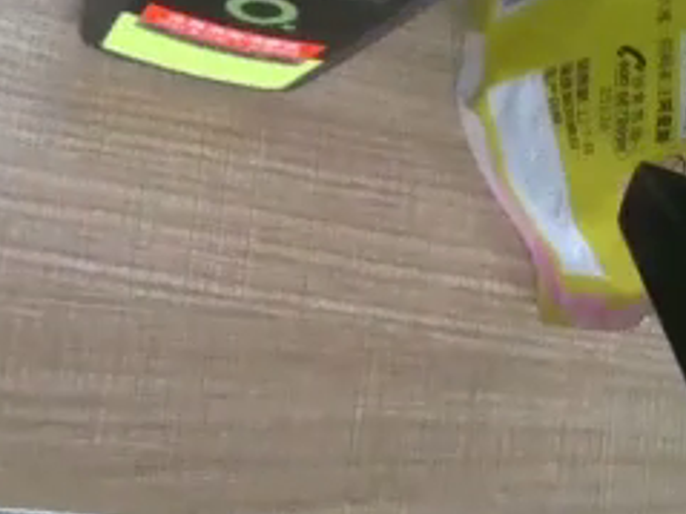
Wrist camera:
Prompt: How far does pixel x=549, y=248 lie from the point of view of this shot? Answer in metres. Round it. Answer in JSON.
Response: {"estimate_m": 0.28}

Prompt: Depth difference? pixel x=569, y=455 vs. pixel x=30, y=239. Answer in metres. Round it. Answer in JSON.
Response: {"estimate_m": 0.06}

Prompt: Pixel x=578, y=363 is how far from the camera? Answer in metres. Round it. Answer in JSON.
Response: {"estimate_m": 0.30}

